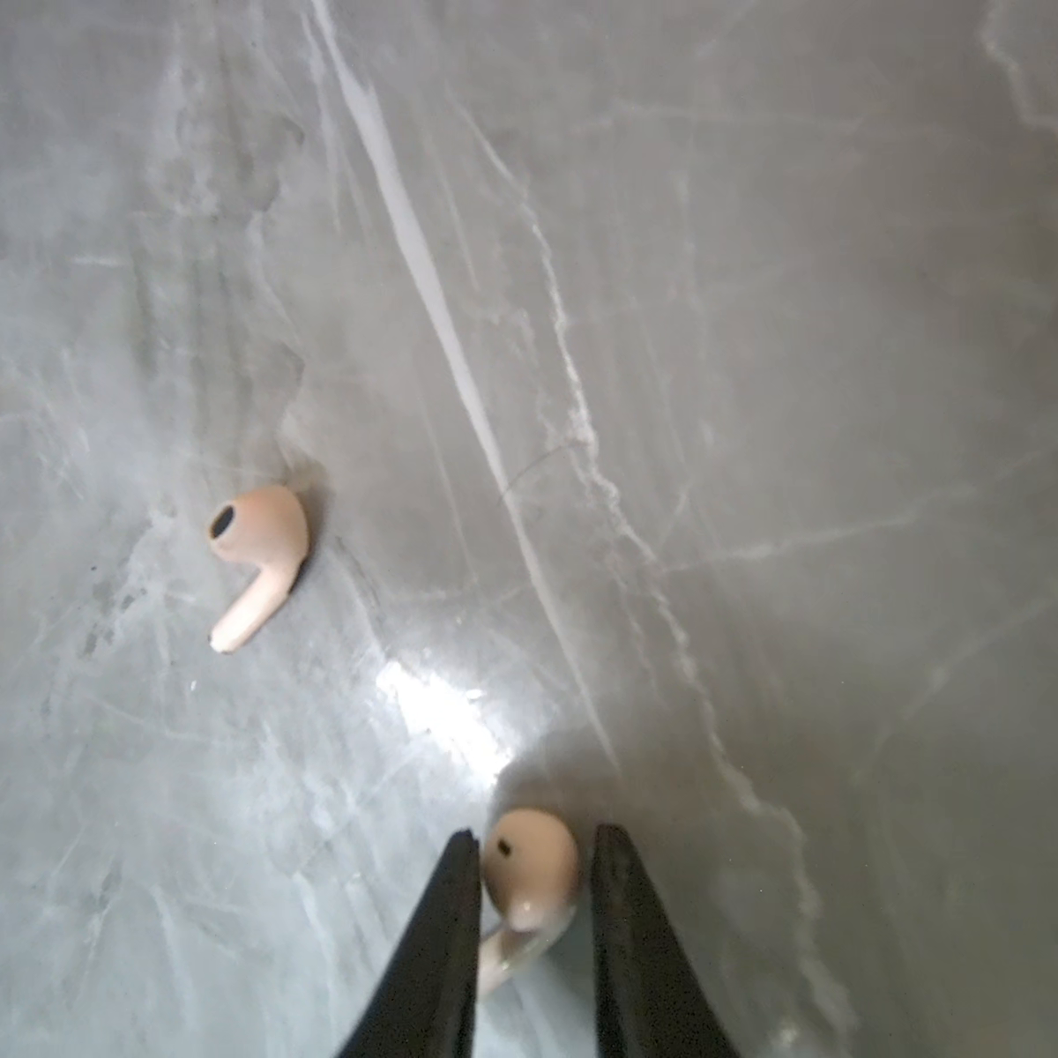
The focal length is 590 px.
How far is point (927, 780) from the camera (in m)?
0.086
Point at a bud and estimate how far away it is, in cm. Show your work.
Pixel: (531, 875)
Edges: (529, 960), (534, 807)
Span in the image = sqrt((534 - 529)^2 + (960 - 807)^2) = 153 px
Real span: about 2.4 cm
Depth = focal length * real span / span in the image = 590 * 2.4 / 153 = 9.3 cm
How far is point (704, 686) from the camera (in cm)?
9.4
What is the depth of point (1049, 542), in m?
0.082
